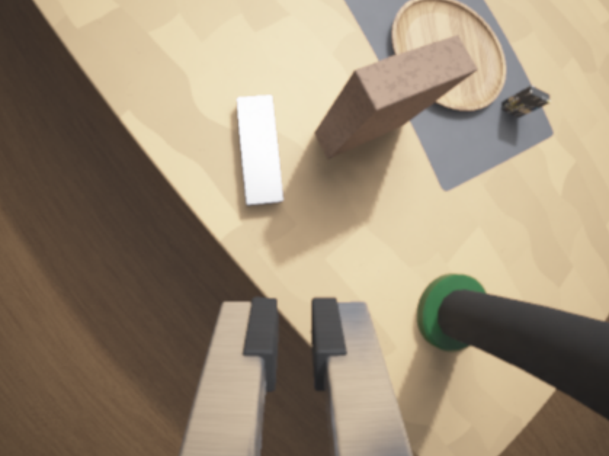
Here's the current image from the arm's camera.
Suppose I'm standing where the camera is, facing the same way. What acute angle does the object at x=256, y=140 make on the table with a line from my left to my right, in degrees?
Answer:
83°
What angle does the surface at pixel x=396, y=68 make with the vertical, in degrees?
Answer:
90°
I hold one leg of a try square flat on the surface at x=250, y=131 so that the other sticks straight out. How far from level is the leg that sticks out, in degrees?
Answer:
90°
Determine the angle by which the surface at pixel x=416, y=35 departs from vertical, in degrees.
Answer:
90°
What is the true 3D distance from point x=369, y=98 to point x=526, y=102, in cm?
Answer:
28cm
